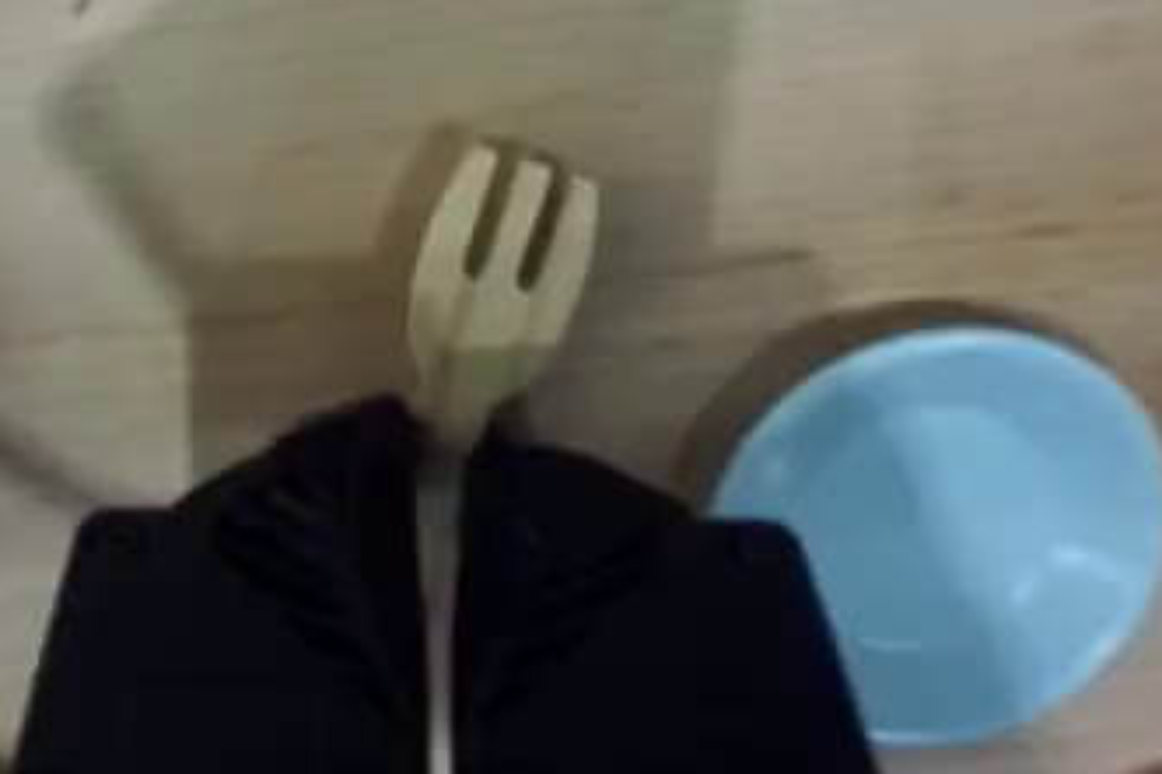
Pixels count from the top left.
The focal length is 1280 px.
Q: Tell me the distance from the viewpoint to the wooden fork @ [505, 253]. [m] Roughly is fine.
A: 0.20 meters.
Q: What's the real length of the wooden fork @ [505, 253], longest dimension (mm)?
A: 47 millimeters.
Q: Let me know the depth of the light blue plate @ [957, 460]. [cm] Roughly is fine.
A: 21 centimeters.
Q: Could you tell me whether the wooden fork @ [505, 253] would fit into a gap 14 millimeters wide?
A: No.
